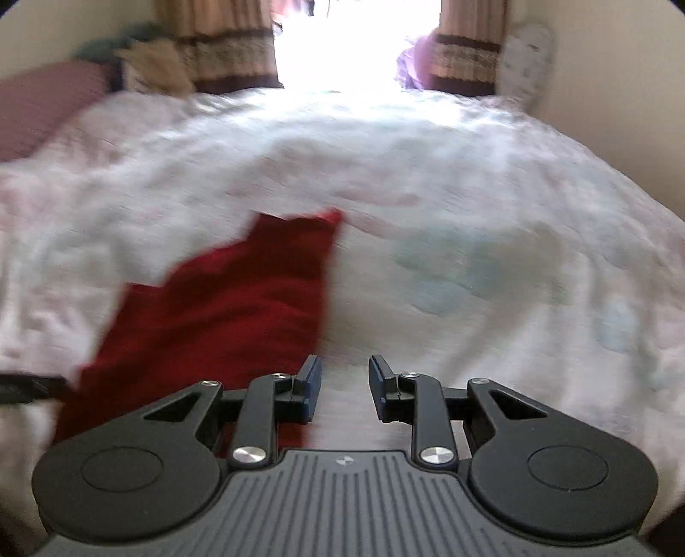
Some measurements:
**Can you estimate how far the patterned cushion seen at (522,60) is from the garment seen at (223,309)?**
Approx. 226.6 centimetres

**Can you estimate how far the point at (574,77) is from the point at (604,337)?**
Approx. 193.3 centimetres

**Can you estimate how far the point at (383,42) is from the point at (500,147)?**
Approx. 214.5 centimetres

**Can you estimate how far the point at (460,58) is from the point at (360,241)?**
Approx. 200.6 centimetres

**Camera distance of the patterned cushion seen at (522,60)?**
Approx. 142.1 centimetres

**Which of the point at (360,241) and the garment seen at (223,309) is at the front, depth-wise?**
The garment seen at (223,309)

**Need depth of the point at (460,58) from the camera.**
Approx. 156.7 centimetres

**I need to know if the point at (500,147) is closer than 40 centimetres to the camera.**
No

